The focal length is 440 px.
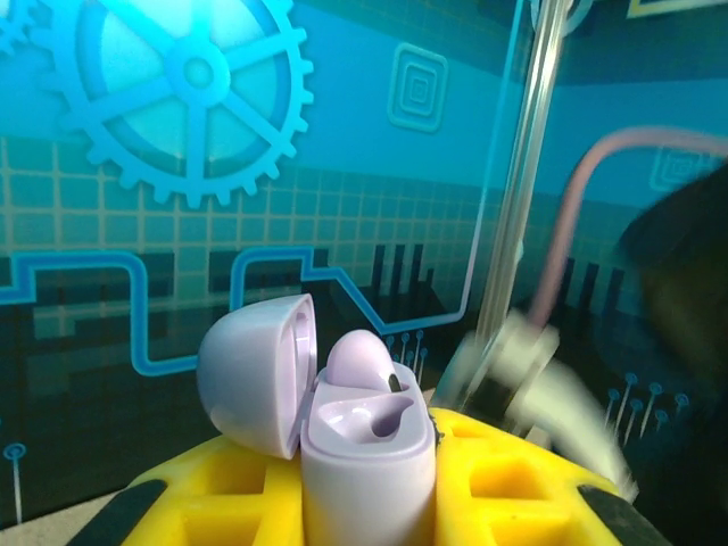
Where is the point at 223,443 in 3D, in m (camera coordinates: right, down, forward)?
(-0.023, 0.028, 0.071)

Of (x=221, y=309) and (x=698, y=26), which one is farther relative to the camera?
(x=698, y=26)

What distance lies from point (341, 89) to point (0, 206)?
1.314 ft

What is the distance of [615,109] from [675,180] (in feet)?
0.50

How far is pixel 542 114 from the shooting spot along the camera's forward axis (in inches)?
31.75

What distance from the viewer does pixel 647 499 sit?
158 millimetres

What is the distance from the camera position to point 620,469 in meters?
0.17

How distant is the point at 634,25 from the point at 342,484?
2.864 ft

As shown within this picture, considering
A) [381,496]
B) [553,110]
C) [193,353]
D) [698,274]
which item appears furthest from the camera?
[553,110]

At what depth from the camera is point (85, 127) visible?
1.392ft

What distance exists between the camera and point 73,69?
1.337 feet

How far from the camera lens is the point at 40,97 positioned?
1.303 ft

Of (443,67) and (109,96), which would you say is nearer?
(109,96)

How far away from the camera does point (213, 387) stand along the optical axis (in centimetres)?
6.2

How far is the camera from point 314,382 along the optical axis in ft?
0.27

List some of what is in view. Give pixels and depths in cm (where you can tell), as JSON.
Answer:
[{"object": "gear graphic", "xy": [189, 87], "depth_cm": 47.2}, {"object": "lilac charging case", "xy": [364, 444]}, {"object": "lid", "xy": [256, 374], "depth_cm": 6.0}]

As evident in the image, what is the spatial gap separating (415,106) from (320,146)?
0.596 ft

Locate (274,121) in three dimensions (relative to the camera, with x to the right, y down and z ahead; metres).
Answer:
(-0.109, -0.185, 0.541)
